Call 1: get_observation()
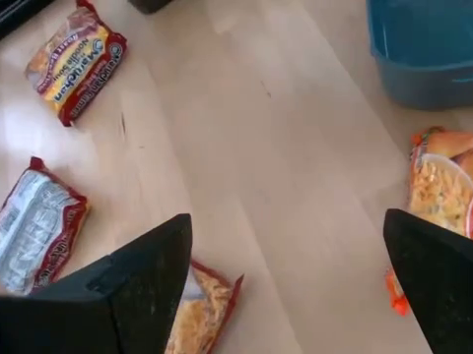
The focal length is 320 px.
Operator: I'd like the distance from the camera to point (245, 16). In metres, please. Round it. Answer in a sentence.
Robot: The depth is 0.36m.
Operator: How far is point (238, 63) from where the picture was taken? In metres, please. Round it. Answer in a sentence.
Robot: It's 0.34m away.
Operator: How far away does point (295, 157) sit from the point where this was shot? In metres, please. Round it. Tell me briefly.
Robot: Depth: 0.29m.
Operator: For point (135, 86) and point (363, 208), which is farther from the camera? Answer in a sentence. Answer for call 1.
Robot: Point (135, 86) sits farther back.
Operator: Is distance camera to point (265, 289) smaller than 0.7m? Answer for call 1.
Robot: Yes
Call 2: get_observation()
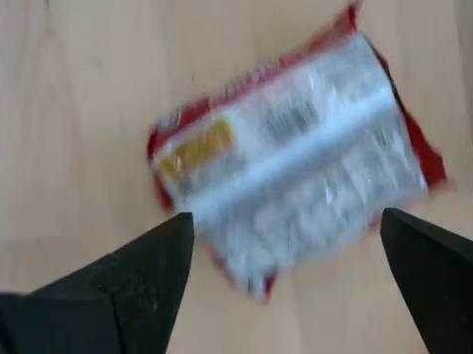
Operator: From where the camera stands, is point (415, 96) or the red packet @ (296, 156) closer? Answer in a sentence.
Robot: That's the red packet @ (296, 156).
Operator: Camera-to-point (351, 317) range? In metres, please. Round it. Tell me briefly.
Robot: Roughly 0.19m.
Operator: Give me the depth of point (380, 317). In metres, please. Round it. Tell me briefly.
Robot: About 0.19m.
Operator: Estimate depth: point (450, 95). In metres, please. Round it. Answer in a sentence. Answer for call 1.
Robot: It's about 0.22m away.
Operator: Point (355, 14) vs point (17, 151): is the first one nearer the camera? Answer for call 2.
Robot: No
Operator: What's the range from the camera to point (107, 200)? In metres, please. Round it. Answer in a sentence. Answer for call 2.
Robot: It's roughly 0.16m from the lens.
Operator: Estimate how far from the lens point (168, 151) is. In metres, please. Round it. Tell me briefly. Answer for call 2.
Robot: Maybe 0.14m.
